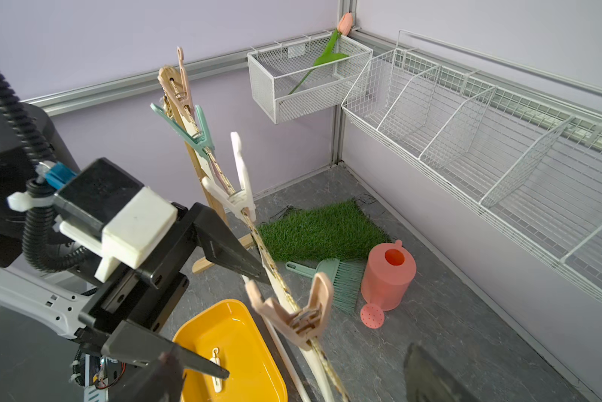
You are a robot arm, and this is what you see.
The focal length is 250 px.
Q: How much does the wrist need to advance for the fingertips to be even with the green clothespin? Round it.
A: Approx. 21 centimetres.
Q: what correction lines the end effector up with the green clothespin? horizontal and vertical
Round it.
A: Left by 10 centimetres and up by 3 centimetres.
